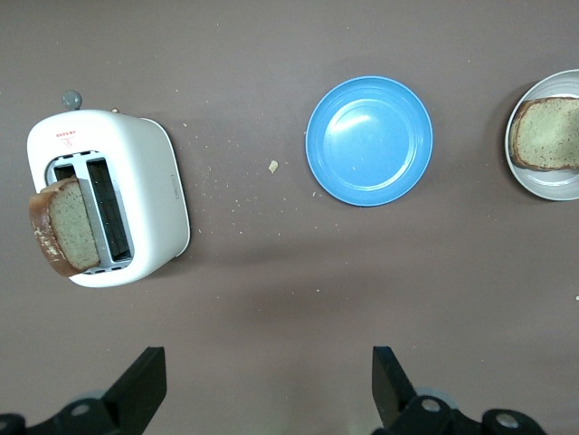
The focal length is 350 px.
What's the depth to the surface at (201, 197)? Give it in meters. Roughly is fine.
roughly 0.59 m
Quick check: how far is the surface at (544, 259) from the surface at (201, 197)? Give it in meters. Roughly is fine.
roughly 0.60 m
Please tell me the depth of the surface at (533, 184) as seen from the camera. Give it in meters. Roughly is fine.
roughly 0.56 m
depth check: the surface at (544, 259) beyond the surface at (138, 401)?
yes
Find the distance between the surface at (450, 181) and the camera. Give it in meters. Roughly is fine.
roughly 0.58 m
distance from camera to the surface at (327, 35)? Give it in meters. Roughly is fine.
roughly 0.54 m
Let me know the depth of the surface at (230, 231). Give it in meters. Roughly is fine.
roughly 0.60 m
